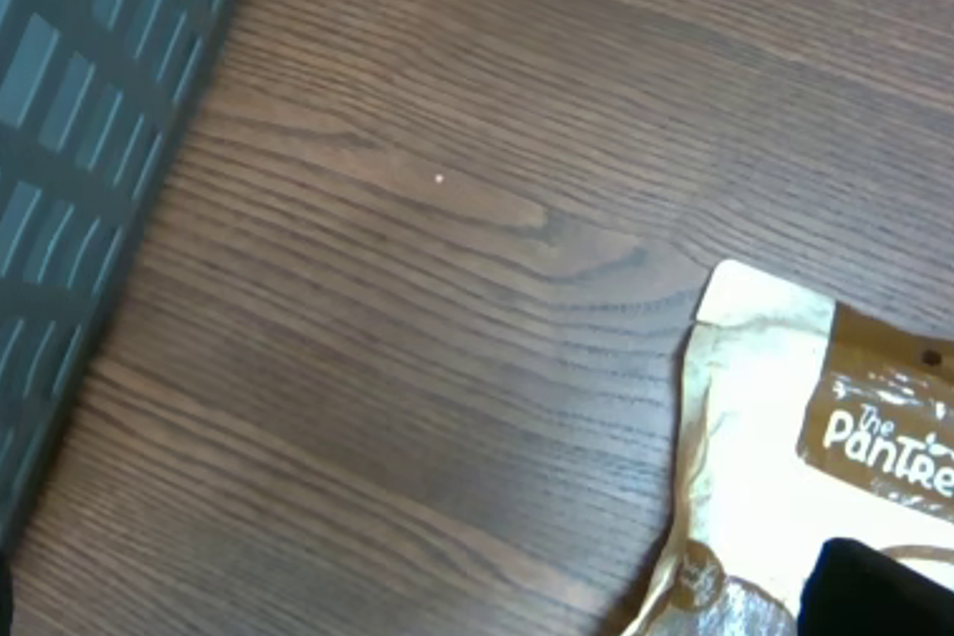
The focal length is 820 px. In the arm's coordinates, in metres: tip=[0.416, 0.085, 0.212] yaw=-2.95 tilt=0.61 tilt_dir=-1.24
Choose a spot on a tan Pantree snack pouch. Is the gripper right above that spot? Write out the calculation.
Tan Pantree snack pouch: at (882, 437)
Going straight down, the gripper lands at: (439, 466)
Gap right in the picture: about 0.149 m
Gap up in the picture: about 0.013 m
Picture right, in the arm's axes = (cos(yaw), sin(yaw)) = (cos(-2.95), sin(-2.95)) = (-0.982, -0.190)
Picture up, in the arm's axes = (-sin(yaw), cos(yaw)) = (0.190, -0.982)
Move = gap right * picture right + gap up * picture up = 0.149 * (-0.982, -0.190) + 0.013 * (0.190, -0.982) = (-0.144, -0.041) m
New position = tip + move = (0.416, 0.085) + (-0.144, -0.041) = (0.272, 0.044) m
Length of the move = sqrt((-0.144)^2 + (-0.041)^2) = 0.150 m
Lined up (within 0.02 m)? 0.150 >= 0.02, so no
